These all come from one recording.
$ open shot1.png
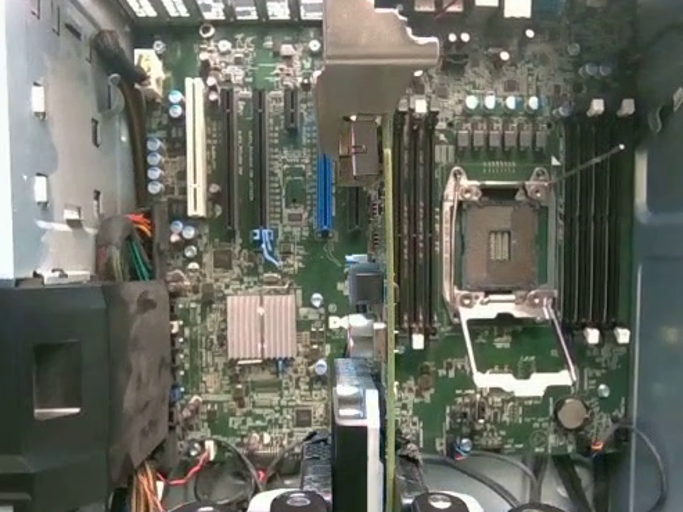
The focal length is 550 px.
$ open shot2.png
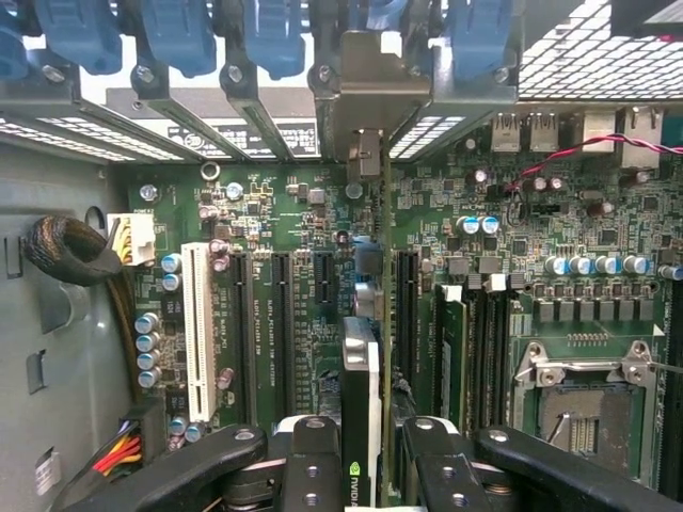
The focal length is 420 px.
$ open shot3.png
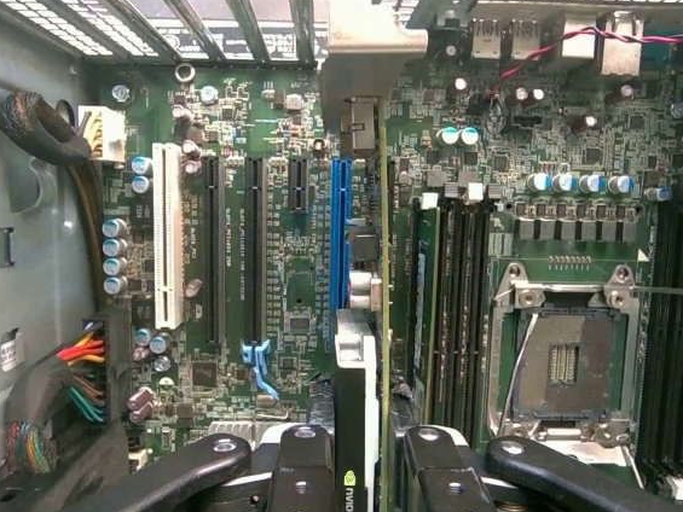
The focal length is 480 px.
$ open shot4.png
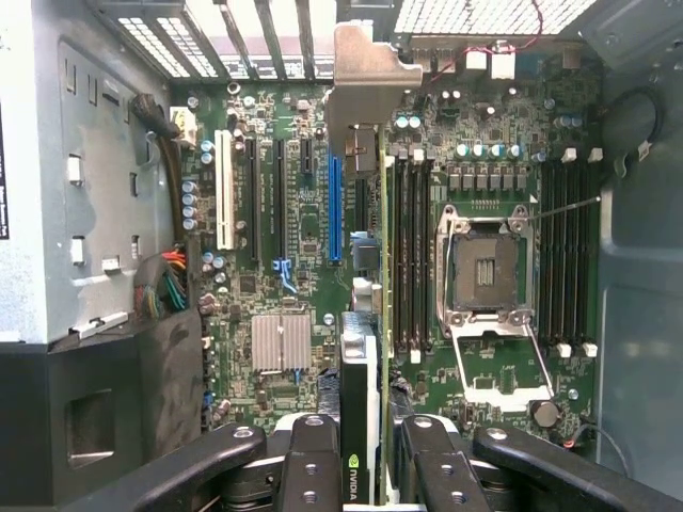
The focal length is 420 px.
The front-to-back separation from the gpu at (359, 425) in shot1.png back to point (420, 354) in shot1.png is 243 millimeters.
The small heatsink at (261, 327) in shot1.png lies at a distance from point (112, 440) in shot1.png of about 127 millimeters.
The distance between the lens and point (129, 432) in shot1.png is 264 millimeters.
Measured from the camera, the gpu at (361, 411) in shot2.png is 126 millimeters away.
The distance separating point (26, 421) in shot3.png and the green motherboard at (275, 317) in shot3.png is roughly 110 millimeters.
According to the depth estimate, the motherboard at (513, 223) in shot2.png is 209 millimeters from the camera.
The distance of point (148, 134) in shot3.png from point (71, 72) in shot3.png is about 41 millimeters.
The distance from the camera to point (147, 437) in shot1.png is 294 millimeters.
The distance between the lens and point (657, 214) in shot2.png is 211 millimeters.
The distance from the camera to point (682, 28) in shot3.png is 214 millimeters.
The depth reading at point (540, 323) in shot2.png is 215 millimeters.
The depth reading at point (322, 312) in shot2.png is 212 millimeters.
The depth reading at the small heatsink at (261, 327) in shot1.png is 353 millimeters.
